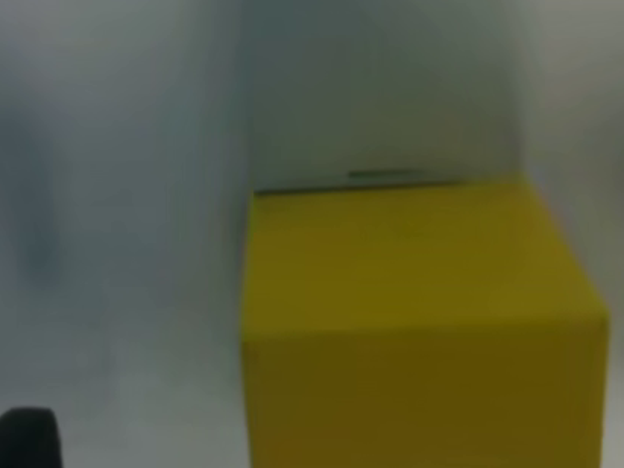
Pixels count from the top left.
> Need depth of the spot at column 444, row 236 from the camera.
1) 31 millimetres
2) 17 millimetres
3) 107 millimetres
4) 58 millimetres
3
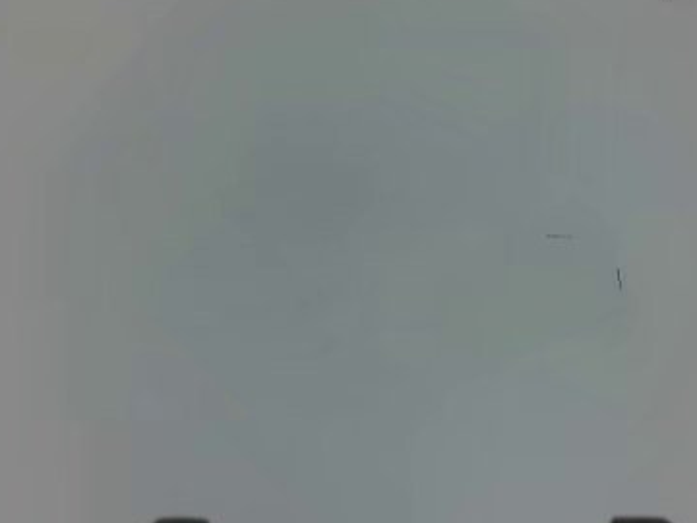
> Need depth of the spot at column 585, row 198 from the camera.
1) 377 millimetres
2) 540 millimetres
1
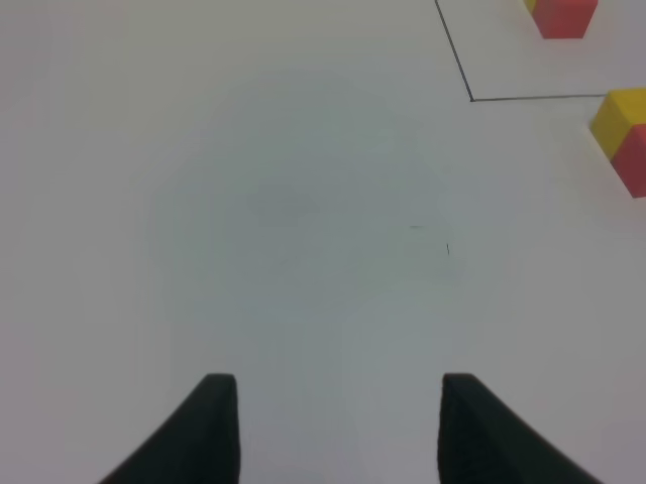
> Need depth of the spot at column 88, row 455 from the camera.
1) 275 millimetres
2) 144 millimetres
1
